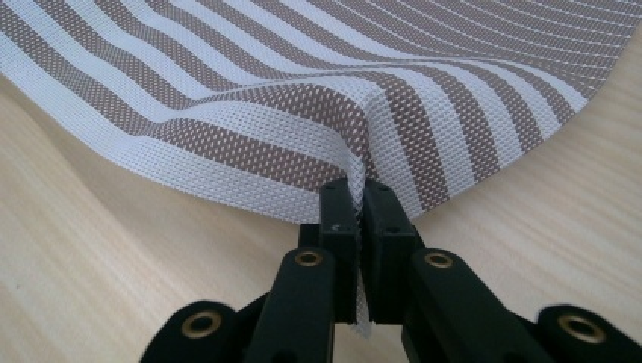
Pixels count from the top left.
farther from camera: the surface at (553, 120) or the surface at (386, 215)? The surface at (553, 120).
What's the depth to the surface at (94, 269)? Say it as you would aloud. Fourteen centimetres.
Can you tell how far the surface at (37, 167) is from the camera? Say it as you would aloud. Sixteen centimetres.
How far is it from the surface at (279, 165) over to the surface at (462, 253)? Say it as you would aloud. Nine centimetres.
